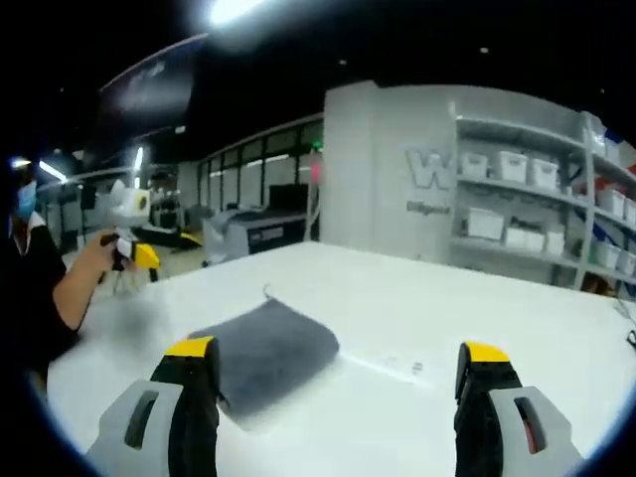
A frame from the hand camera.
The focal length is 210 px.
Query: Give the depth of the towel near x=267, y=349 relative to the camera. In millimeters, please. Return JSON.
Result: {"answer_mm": 245}
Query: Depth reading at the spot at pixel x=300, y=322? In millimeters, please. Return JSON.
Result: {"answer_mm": 308}
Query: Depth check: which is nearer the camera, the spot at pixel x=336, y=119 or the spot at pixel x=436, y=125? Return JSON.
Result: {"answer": "spot at pixel x=436, y=125"}
